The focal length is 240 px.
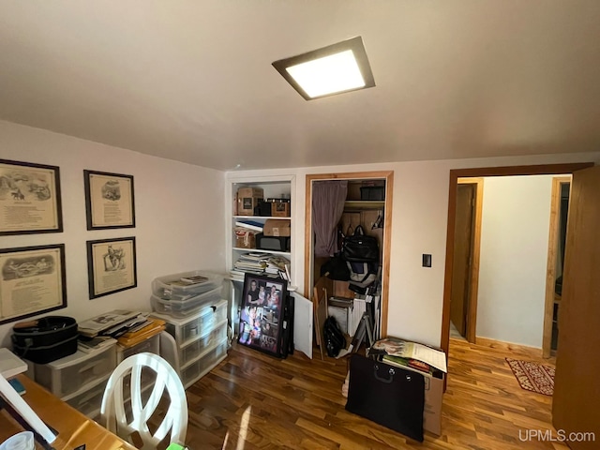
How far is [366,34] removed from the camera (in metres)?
0.65

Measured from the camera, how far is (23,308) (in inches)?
57.7

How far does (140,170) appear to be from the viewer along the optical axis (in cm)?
209

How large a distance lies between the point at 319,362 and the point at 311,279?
87cm

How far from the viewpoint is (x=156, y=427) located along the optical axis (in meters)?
1.72

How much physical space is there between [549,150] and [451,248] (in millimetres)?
960

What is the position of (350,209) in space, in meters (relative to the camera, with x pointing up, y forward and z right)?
(0.20, 3.03, 0.64)

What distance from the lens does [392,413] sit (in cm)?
178

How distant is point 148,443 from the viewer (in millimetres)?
1023

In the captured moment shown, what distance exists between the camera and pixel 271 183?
3.08 m

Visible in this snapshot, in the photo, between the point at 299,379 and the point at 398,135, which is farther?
the point at 299,379

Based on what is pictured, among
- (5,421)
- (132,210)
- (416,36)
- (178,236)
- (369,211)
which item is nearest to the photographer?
(416,36)

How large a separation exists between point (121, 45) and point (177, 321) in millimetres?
1975

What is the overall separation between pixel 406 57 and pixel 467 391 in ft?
9.04

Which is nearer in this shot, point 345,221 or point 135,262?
point 135,262

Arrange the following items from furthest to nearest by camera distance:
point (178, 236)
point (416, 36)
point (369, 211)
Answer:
point (369, 211) > point (178, 236) > point (416, 36)

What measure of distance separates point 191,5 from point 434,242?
2.25 metres

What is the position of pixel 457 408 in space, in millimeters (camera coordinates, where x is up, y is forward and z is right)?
(-1523, 1969, 1305)

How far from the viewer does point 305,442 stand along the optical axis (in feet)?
5.41

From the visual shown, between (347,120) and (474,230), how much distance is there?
2.56 metres

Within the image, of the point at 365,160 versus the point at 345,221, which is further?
the point at 345,221

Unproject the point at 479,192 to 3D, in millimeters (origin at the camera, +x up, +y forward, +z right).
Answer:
(385, 2818, 2136)

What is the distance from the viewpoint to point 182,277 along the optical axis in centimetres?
247
